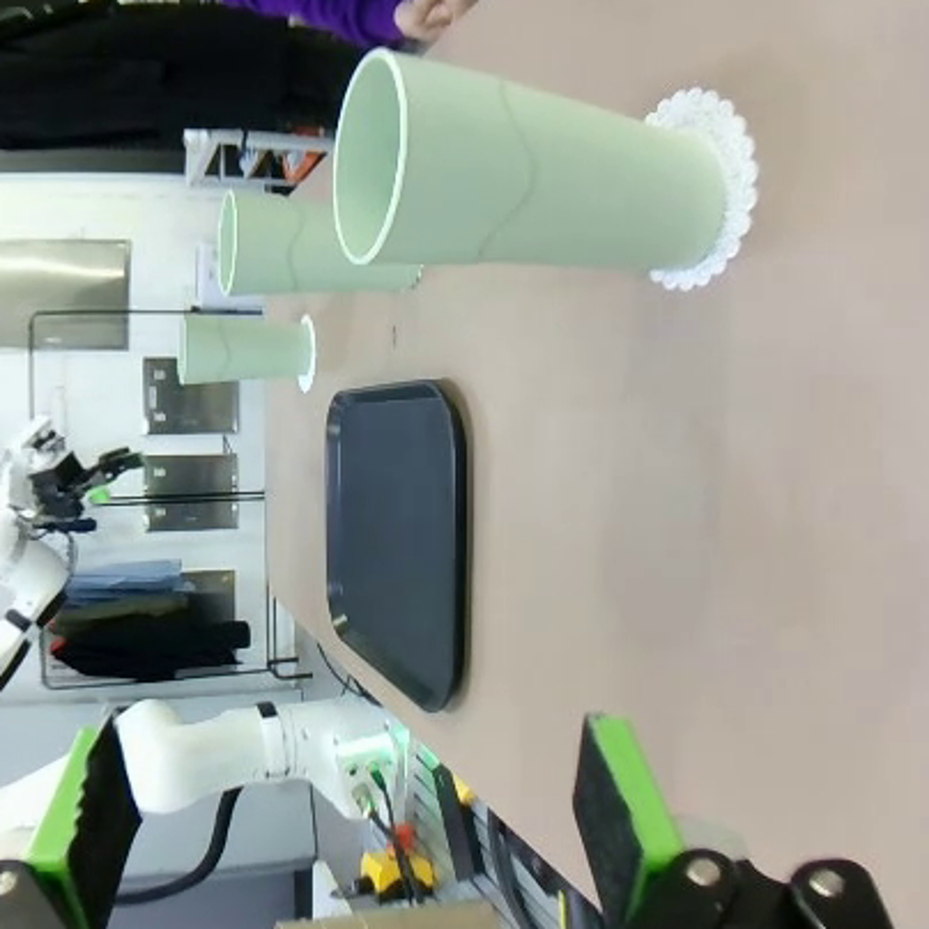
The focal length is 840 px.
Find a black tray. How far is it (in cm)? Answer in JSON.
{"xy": [394, 438], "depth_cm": 73.1}
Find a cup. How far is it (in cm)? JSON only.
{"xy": [461, 164], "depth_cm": 27.8}
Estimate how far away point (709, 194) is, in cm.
32.2
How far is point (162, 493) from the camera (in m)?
4.399
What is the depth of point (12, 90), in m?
2.064
